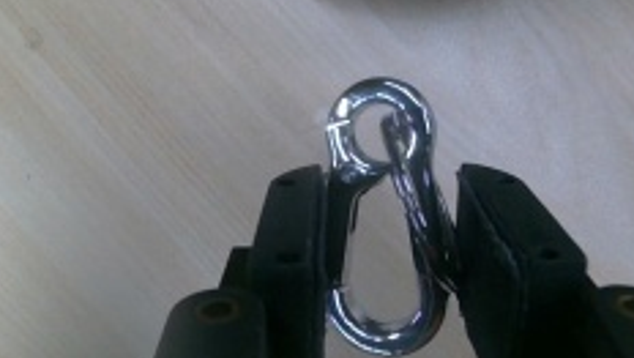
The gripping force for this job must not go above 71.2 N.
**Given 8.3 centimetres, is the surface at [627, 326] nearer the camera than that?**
yep

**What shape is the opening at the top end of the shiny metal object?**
Round, like a ring

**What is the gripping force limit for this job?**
The gripping force limit is 71.2 N.

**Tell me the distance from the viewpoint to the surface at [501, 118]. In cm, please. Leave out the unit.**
17.2

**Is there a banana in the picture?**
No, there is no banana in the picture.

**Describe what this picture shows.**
A shiny silver metal snap hook sits between two black gripper jaws above a pale wood-grain surface.

